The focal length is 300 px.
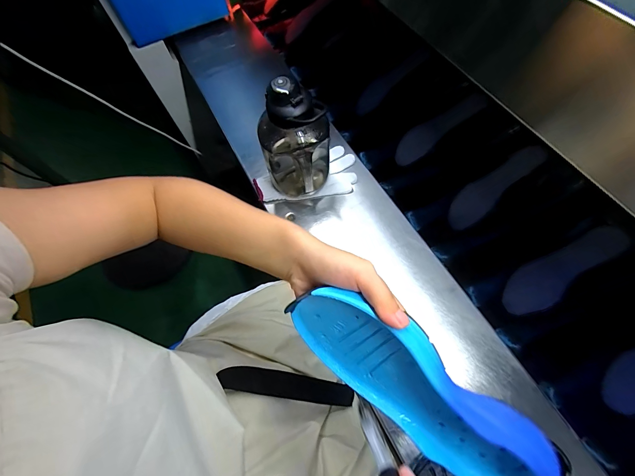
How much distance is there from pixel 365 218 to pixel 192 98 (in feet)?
2.812

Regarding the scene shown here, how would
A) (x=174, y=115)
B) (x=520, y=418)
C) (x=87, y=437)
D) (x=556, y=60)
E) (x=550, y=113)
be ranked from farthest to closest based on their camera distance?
(x=174, y=115)
(x=550, y=113)
(x=556, y=60)
(x=520, y=418)
(x=87, y=437)

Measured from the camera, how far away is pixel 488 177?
2.103 feet

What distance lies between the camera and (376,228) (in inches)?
23.47

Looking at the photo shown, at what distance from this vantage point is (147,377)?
0.220m

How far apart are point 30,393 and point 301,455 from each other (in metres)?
0.317

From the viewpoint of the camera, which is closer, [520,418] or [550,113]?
[520,418]

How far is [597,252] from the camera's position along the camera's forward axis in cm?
52.5

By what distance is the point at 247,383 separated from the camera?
0.379 m

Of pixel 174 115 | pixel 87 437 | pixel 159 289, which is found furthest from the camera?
pixel 159 289

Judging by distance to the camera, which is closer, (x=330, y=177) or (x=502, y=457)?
(x=502, y=457)

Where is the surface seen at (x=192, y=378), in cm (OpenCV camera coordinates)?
(-11.3, 12.8, 27.2)

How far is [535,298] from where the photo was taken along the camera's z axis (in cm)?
53.6

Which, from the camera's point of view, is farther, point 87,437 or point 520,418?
point 520,418

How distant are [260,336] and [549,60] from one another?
2.206ft

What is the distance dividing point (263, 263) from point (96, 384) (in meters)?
0.147

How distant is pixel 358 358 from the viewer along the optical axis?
0.912 feet

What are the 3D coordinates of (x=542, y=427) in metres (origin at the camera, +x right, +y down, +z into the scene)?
(0.330, 0.278, 0.439)

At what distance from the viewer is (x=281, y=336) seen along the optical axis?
482mm

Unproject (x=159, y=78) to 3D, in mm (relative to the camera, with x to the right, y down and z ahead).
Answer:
(-517, -520, 980)

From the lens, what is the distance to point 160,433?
211mm

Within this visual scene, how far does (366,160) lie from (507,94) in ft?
0.991

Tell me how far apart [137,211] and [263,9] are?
111.6cm
